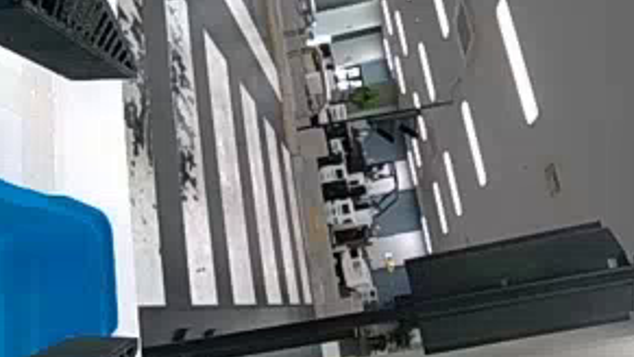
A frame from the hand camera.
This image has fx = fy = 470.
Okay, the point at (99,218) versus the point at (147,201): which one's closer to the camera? point at (99,218)
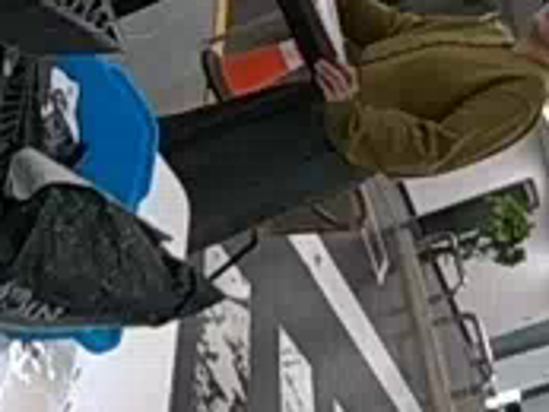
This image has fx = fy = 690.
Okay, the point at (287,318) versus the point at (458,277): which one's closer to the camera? point at (287,318)
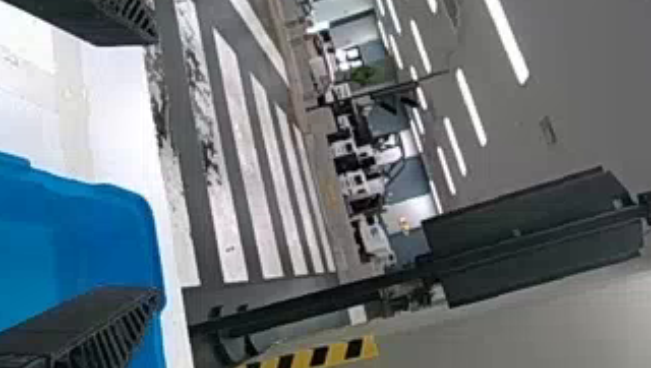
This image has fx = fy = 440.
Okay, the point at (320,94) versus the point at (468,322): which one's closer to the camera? point at (468,322)
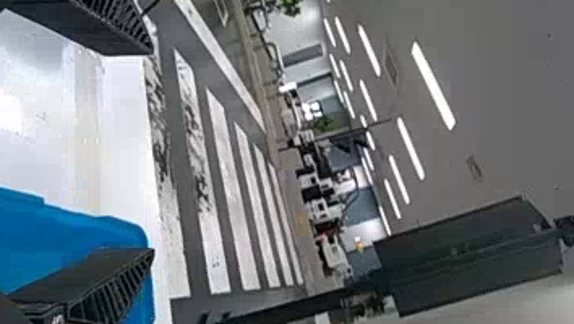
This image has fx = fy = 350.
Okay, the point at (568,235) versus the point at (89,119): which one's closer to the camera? point at (89,119)
